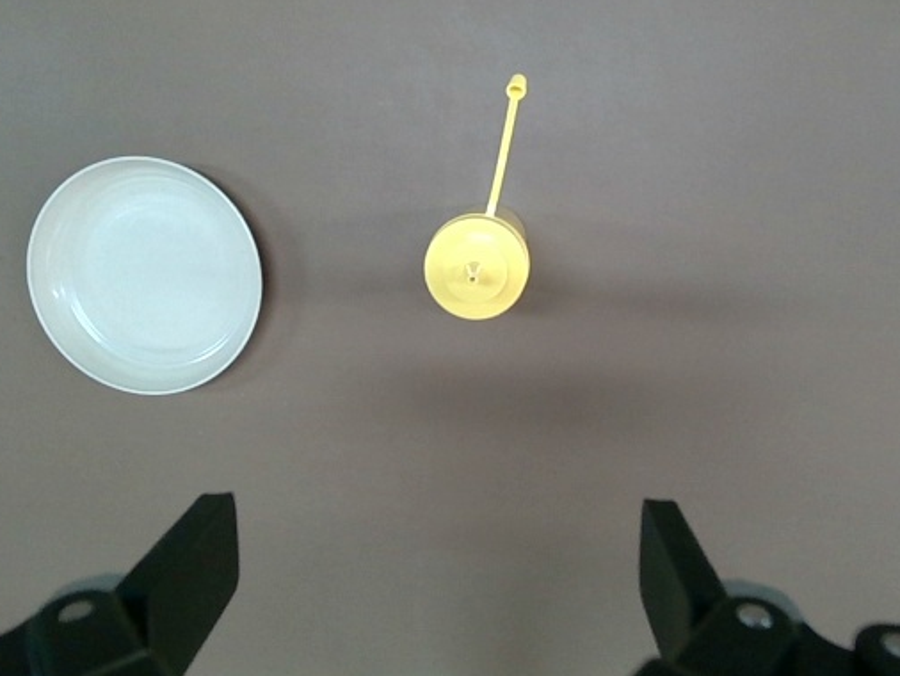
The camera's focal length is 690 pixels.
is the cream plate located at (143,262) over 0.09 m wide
Yes

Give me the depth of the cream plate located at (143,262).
Approximately 57.9 cm.

